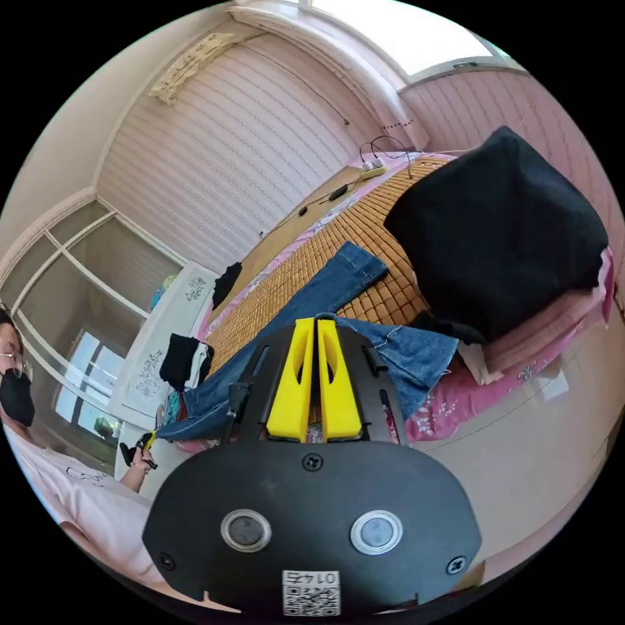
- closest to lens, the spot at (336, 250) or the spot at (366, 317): spot at (366, 317)
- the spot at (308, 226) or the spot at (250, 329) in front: spot at (250, 329)
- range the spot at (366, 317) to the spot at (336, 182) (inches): 46.0
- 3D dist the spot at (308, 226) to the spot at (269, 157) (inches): 37.0
